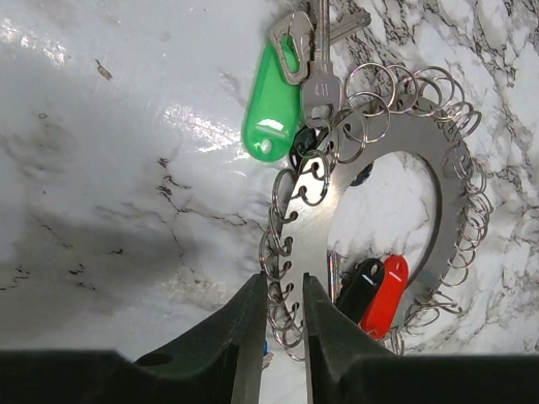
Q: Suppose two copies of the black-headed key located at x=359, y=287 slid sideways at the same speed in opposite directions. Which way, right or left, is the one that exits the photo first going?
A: right
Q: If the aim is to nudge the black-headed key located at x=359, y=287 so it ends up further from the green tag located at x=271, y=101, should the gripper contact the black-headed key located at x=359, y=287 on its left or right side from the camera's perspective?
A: left
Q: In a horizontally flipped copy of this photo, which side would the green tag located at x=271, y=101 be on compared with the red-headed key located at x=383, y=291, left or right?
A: right
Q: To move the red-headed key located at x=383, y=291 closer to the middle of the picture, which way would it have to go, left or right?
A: left
